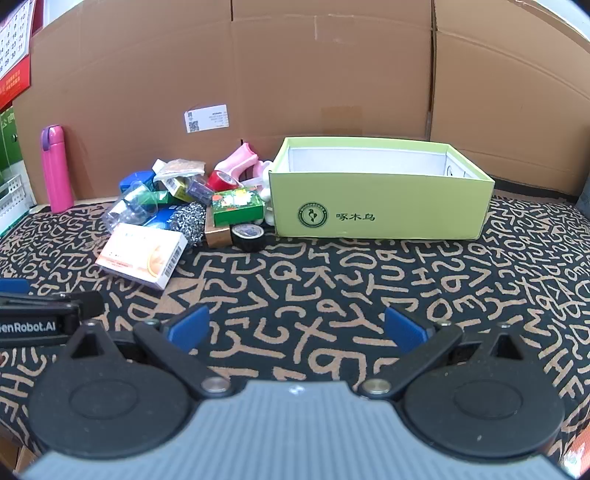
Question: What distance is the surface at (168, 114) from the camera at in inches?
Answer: 16.7

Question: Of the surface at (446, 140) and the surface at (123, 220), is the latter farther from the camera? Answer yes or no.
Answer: No

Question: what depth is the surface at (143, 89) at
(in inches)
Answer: 15.4

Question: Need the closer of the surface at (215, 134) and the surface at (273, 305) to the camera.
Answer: surface at (273, 305)

